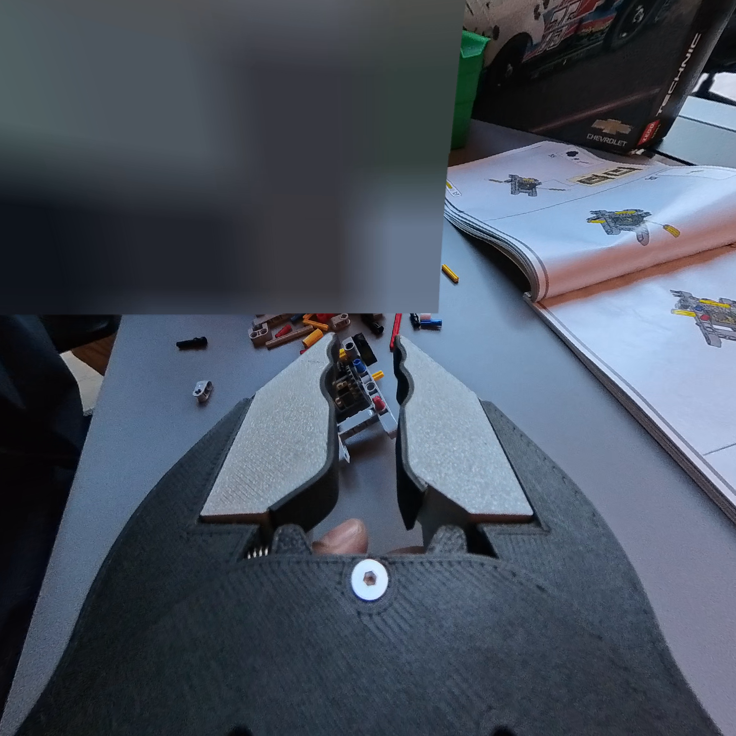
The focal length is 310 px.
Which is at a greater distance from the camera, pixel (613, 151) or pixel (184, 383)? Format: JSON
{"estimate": "pixel (613, 151)"}
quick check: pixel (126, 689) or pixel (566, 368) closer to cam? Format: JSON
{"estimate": "pixel (126, 689)"}
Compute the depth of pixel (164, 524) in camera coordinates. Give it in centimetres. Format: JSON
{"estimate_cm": 6.1}
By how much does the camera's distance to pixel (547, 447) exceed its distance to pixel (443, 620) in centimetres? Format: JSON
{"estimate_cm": 12.4}
